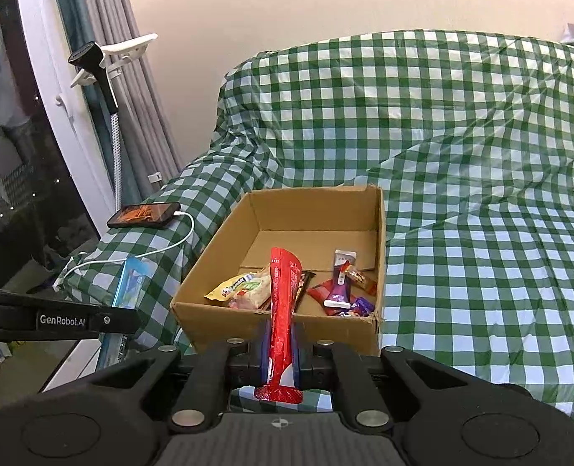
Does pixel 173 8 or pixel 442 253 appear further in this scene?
pixel 173 8

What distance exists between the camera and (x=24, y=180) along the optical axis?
42.83 inches

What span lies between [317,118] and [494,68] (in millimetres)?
530

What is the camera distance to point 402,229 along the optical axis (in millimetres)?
665

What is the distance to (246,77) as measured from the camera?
33.52 inches

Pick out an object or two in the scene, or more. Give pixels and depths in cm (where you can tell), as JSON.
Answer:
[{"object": "open cardboard box", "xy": [235, 322], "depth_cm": 38.2}, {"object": "long red snack stick", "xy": [284, 308]}, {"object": "phone", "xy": [143, 216], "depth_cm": 57.6}]

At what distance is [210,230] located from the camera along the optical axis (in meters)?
0.65

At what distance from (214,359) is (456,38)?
0.92 meters

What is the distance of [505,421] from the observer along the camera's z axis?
44mm

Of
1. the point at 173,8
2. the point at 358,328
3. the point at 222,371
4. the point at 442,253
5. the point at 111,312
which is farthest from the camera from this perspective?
the point at 173,8

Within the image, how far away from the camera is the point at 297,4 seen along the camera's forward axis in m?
0.81

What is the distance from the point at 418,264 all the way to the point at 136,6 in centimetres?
136.3

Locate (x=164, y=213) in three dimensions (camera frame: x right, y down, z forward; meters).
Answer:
(-0.237, -0.041, 0.577)

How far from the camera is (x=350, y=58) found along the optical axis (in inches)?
29.28

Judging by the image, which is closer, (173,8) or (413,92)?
(413,92)

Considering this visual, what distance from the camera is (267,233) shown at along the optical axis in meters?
0.70

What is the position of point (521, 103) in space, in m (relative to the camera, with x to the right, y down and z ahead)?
(0.617, -0.354, 0.599)
